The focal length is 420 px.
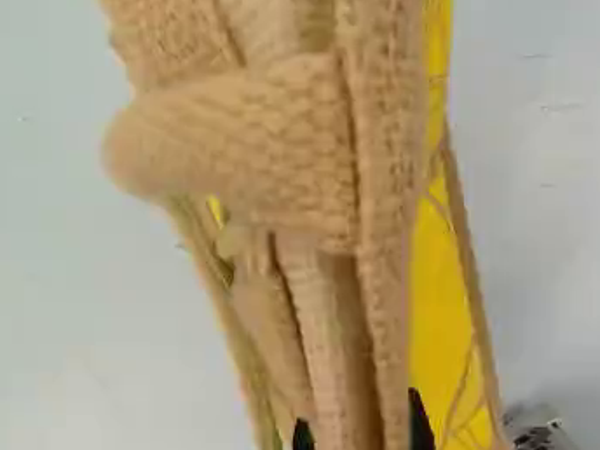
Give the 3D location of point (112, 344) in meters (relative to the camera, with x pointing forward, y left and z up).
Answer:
(0.783, 0.338, -0.220)

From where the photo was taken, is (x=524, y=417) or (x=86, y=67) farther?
(x=86, y=67)

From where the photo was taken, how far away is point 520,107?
0.664 meters

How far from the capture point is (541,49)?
66.2 cm

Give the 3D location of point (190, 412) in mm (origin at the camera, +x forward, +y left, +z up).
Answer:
(754, 202, -345)

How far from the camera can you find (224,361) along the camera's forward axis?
2.440ft

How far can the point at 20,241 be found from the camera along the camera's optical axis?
81.6cm

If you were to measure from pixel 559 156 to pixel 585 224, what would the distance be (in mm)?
118

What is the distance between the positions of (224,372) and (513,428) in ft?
1.663

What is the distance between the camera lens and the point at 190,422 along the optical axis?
754mm

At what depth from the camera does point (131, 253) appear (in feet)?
2.555

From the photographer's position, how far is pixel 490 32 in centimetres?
67.7

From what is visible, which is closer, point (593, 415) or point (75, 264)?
point (593, 415)

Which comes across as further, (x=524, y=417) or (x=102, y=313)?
(x=102, y=313)

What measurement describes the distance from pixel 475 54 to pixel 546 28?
0.114 metres

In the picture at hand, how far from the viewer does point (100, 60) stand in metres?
0.792

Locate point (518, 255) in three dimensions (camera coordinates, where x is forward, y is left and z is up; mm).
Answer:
(653, -361, -47)

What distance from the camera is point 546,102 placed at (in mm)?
657

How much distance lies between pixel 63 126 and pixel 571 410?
0.995 metres

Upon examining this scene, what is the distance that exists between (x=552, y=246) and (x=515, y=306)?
0.372 ft

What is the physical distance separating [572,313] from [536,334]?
0.069 metres
